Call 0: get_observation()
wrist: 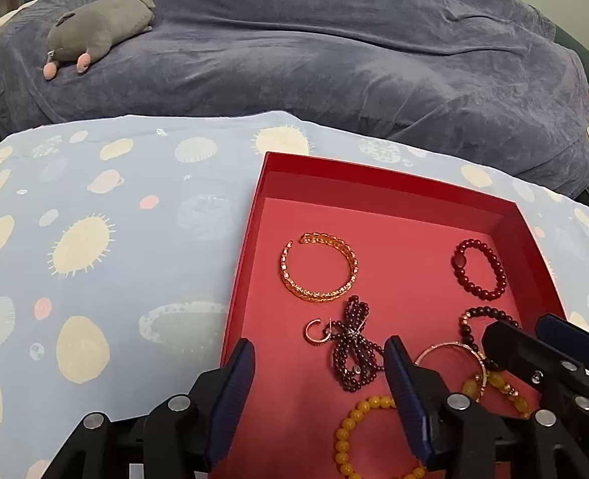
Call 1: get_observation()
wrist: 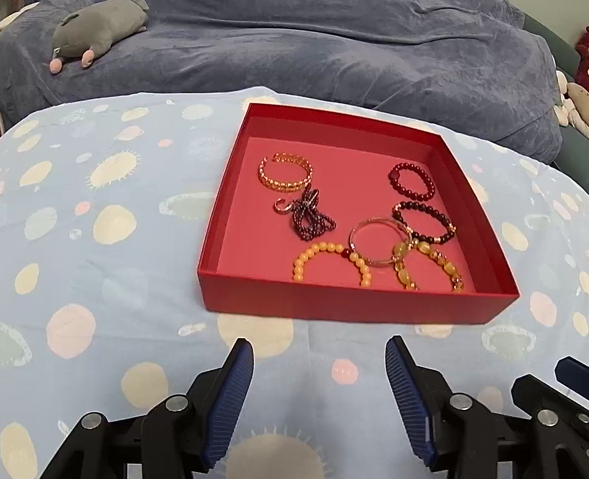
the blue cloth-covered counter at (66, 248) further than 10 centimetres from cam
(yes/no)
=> Yes.
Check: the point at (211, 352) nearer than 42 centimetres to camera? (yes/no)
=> Yes.
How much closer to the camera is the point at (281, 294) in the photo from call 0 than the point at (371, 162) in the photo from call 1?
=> 15.4 centimetres.
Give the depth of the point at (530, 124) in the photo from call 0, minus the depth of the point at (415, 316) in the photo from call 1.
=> 52.2 centimetres.
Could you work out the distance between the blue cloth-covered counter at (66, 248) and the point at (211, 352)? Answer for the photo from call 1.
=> 17.8 centimetres.
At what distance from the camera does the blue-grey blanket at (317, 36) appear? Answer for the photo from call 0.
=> 83.0 centimetres.
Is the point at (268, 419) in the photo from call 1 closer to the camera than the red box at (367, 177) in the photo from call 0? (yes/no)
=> Yes.
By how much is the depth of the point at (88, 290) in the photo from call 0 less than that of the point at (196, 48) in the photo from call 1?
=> 58.8 centimetres.
